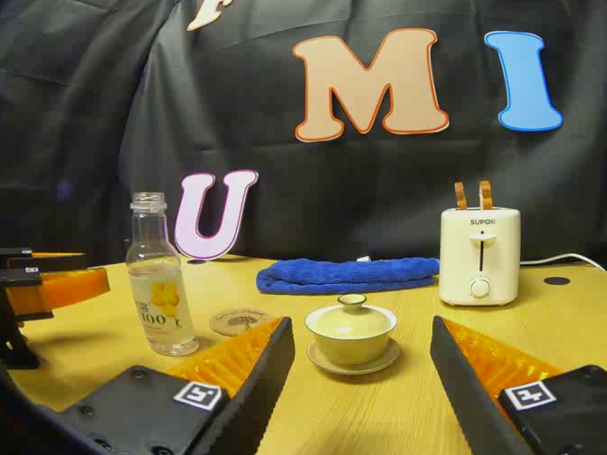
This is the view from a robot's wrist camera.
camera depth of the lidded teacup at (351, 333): 0.25 m
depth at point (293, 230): 0.82 m
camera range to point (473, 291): 0.37 m
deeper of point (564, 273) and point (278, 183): point (278, 183)
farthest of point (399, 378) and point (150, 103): point (150, 103)
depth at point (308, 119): 0.72 m
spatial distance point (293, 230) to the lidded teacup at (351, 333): 0.58 m
